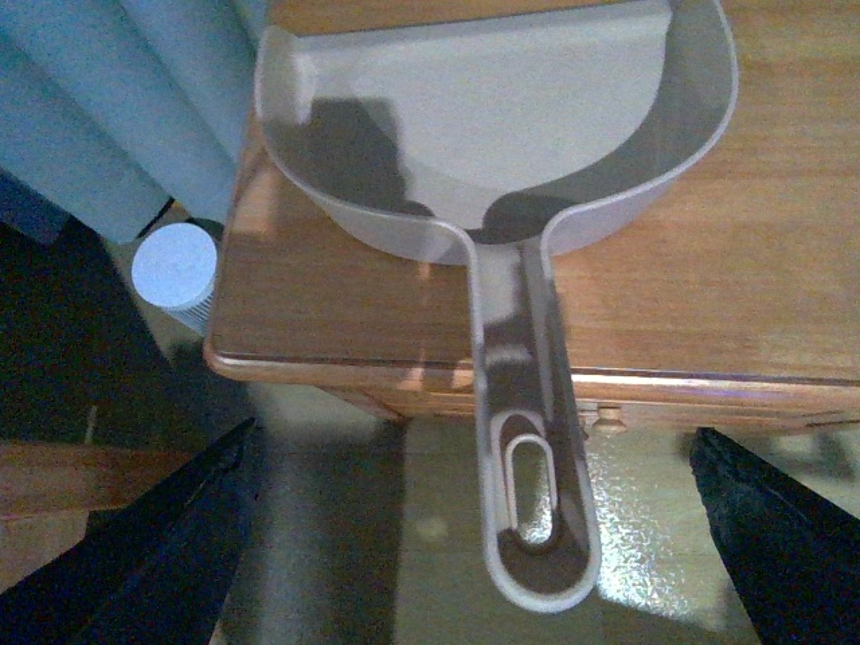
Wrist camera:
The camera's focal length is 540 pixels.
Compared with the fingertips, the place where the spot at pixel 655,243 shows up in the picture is higher.
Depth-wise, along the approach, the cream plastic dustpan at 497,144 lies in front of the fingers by 8.8 in.
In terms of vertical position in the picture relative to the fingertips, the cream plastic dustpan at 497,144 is further up.
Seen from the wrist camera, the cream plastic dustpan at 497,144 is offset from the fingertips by 1.1 in to the right.
